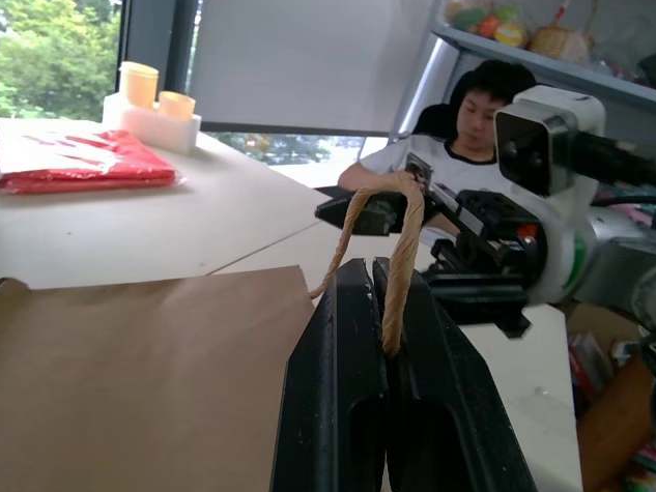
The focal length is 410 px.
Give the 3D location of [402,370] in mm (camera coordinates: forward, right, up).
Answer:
(62, 11, -19)

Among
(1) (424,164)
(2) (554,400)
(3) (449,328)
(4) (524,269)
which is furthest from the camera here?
(1) (424,164)

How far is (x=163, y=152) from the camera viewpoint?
2.215ft

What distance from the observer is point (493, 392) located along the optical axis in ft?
0.199

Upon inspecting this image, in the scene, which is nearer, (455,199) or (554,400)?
(455,199)

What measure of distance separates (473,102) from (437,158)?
0.168m

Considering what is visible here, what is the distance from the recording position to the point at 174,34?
890 millimetres

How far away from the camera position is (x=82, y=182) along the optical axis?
0.471m

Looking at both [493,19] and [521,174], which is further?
[493,19]

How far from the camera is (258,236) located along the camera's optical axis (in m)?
0.526

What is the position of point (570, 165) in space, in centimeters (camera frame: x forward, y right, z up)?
(21.5, 12.7, 4.3)

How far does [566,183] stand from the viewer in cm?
22.1

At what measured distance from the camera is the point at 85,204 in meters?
0.460

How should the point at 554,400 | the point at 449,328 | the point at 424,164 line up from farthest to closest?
the point at 424,164
the point at 554,400
the point at 449,328

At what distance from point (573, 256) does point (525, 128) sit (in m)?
0.079

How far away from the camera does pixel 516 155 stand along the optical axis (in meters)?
0.230

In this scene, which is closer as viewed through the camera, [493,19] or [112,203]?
[112,203]

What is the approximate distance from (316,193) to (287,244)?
24.6 cm

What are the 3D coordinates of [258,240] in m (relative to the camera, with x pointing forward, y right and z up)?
(0.515, -0.087, 0.007)

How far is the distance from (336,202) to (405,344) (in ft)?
0.612

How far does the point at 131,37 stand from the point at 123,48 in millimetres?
30

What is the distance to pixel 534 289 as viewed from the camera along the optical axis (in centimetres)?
23.9

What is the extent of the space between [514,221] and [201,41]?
36.12 inches
